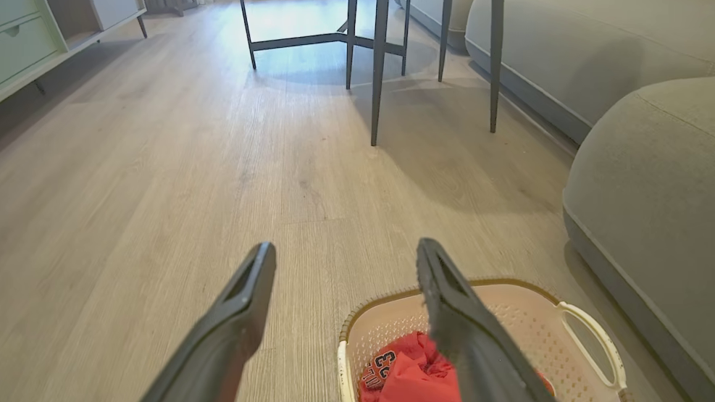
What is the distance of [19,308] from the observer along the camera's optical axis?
0.66 m

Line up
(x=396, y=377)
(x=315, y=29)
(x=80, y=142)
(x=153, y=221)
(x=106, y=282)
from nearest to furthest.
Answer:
(x=396, y=377)
(x=106, y=282)
(x=153, y=221)
(x=80, y=142)
(x=315, y=29)

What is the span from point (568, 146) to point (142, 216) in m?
1.18

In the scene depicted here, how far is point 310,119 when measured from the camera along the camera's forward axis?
1.23 m

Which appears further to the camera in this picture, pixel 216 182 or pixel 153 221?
pixel 216 182

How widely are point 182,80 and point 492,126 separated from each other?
131.8 centimetres

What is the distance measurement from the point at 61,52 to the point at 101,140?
0.55m

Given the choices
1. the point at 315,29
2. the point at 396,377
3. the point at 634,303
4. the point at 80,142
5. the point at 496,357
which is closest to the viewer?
the point at 496,357

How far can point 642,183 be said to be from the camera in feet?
1.61

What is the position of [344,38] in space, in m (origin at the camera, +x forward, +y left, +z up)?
(1.649, 0.062, 0.759)

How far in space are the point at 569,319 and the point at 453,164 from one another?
600 mm

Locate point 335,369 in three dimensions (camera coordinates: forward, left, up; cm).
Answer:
(54.8, 3.4, -26.4)

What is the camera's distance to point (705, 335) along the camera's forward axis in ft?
1.33

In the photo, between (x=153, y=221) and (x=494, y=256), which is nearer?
(x=494, y=256)

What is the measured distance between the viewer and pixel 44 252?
775mm

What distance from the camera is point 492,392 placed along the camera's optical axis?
60 mm

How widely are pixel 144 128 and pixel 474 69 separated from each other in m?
1.35

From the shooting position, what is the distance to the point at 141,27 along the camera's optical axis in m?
2.17

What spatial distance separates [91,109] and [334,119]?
3.205 ft

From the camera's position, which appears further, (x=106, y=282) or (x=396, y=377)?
(x=106, y=282)

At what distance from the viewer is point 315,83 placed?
1.48m

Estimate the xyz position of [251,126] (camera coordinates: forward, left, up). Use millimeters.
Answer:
(1204, 361, 256)

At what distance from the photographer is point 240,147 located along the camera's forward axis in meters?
1.10
